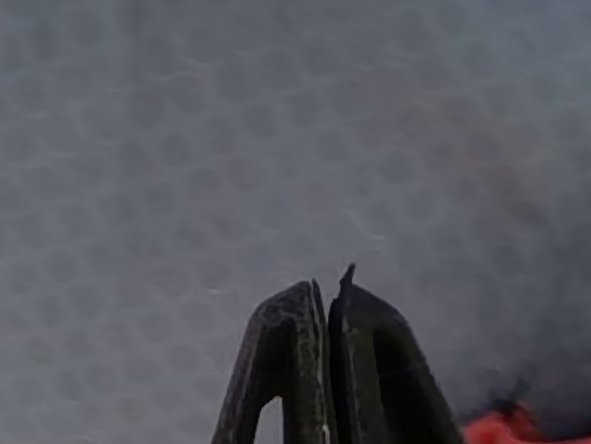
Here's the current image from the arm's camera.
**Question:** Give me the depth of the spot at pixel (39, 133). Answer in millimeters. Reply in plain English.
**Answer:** The estimated depth of the spot at pixel (39, 133) from the camera is 160 mm.

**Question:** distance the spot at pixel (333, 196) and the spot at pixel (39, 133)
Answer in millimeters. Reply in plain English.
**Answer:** Between the spot at pixel (333, 196) and the spot at pixel (39, 133), the distance is 49 mm.

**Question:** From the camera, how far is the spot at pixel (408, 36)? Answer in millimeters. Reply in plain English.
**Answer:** The camera sees the spot at pixel (408, 36) at a depth of 155 mm.

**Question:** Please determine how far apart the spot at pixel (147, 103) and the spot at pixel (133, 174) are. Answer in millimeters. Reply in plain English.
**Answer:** Measured point to point, the spot at pixel (147, 103) and the spot at pixel (133, 174) are 12 mm apart.

